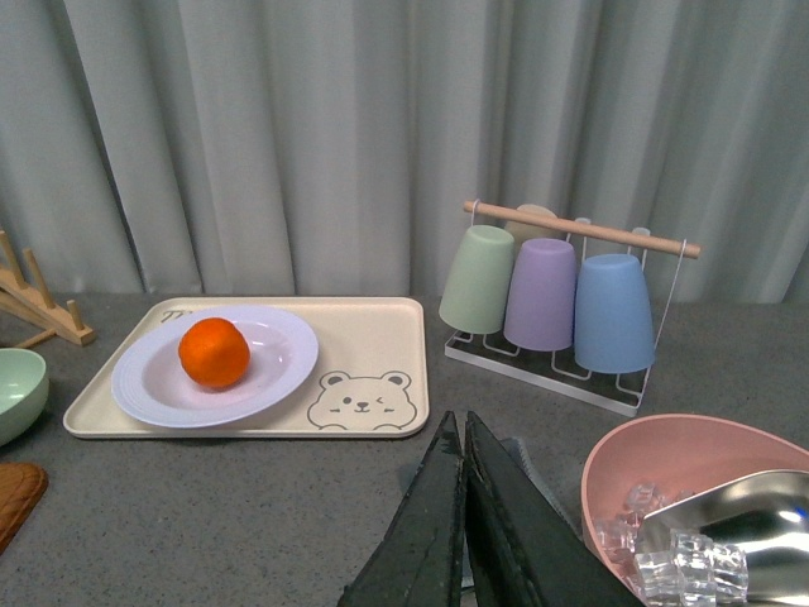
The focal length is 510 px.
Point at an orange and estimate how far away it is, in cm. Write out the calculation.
Pixel: (215, 353)
Endpoints: (192, 327), (236, 380)
Size in pixels = sqrt((236 - 192)^2 + (380 - 327)^2) = 69 px
Physical size: about 7.5 cm
Distance = focal length * physical size / size in pixels = 510 * 7.5 / 69 = 55.4 cm
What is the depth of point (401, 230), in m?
0.737
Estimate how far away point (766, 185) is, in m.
0.701
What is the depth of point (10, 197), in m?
0.698
